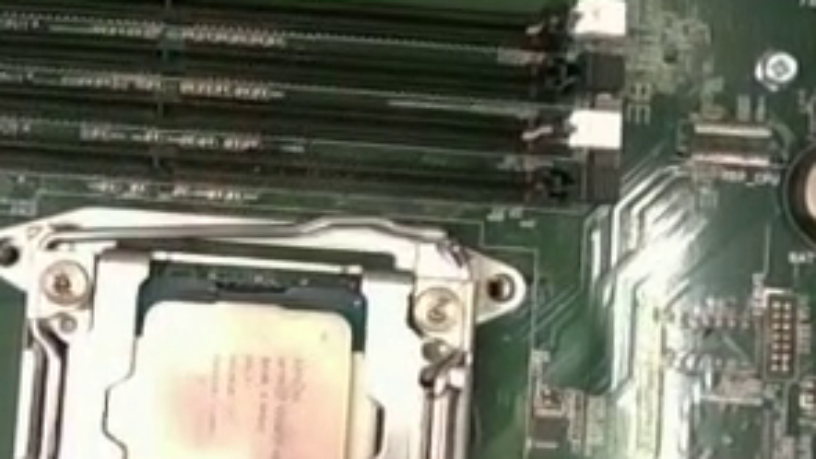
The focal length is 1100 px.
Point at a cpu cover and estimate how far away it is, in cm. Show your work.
Pixel: (452, 402)
Edges: (24, 405), (469, 427)
Apparent size = sqrt((469 - 24)**2 + (427 - 405)**2) = 446 px
Physical size ~ 8.2 cm
Distance = focal length * physical size / apparent size = 1100 * 8.2 / 446 = 20.2 cm
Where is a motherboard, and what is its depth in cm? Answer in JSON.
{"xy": [715, 363], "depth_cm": 20.9}
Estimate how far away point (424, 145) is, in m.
0.209
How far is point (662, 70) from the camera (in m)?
0.213
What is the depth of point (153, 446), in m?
0.199
